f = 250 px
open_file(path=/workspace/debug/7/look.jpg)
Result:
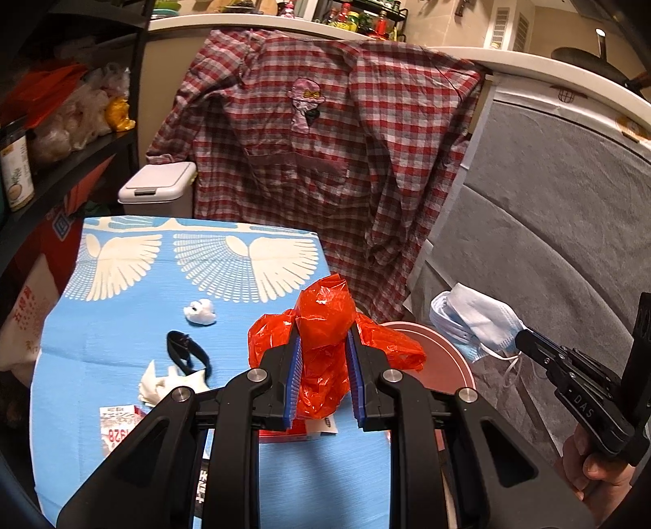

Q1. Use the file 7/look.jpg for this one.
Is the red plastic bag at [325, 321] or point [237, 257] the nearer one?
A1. red plastic bag at [325, 321]

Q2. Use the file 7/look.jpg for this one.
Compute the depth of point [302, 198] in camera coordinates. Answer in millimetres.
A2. 694

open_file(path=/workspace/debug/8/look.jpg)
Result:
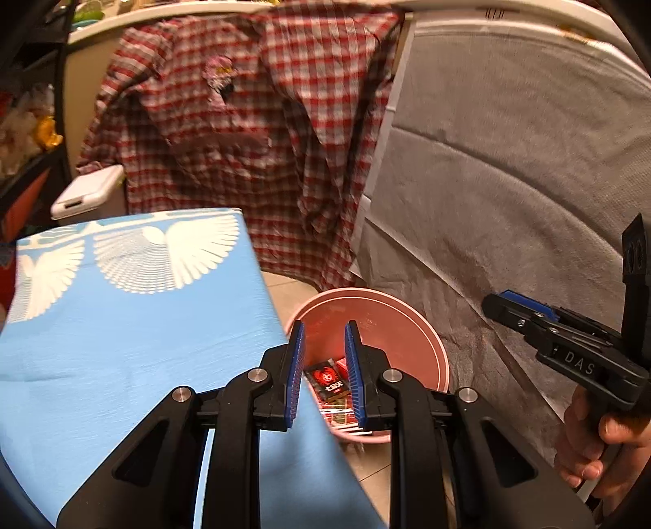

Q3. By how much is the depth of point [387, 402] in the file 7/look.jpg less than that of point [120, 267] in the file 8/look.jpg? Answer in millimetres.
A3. 217

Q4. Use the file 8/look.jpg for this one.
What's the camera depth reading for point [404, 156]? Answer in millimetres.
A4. 388

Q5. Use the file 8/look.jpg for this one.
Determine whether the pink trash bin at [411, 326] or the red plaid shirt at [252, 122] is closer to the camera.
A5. pink trash bin

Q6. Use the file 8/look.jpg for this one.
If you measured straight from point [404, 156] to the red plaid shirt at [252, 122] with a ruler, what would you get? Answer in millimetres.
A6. 369

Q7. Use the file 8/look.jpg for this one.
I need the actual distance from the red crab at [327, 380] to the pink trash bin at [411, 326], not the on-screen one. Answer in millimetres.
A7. 195

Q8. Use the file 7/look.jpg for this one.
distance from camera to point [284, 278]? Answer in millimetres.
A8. 408

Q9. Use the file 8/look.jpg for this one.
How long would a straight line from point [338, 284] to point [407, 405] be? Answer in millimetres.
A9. 591

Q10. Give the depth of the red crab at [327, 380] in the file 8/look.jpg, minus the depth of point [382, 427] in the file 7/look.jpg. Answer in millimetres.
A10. 392

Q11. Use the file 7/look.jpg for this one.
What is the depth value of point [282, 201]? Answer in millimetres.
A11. 743

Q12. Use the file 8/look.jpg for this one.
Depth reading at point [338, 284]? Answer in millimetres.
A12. 655

